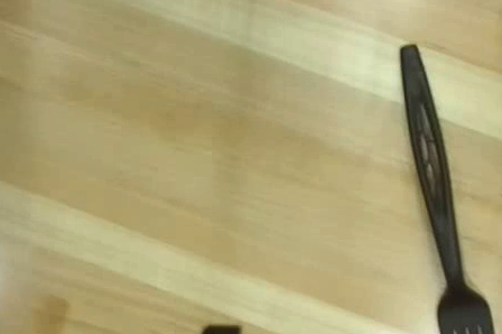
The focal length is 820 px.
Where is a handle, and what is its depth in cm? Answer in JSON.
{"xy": [434, 164], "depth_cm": 36.7}
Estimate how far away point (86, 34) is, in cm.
38.2
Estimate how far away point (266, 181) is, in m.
0.391
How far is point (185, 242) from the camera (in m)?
0.411
